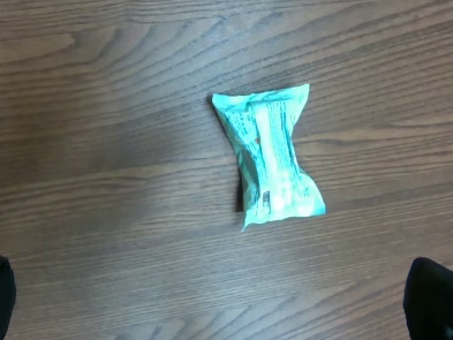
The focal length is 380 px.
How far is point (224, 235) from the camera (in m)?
0.367
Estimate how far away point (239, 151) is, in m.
0.350
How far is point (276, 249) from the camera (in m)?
0.378
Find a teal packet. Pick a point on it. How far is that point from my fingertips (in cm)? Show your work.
Where the fingertips would meet: pixel (200, 277), depth ≈ 9.5 cm
Teal packet: pixel (257, 115), depth ≈ 33.6 cm
Forward = object depth - fingertip depth = 33.6 - 9.5 = 24.1 cm
Right of the fingertips ≈ 4.9 cm
Down from the fingertips ≈ -6.0 cm
Straight-line distance = √(forward² + right² + down²) = √(24.1² + 4.9² + (-6.0)²) = 25.3 cm
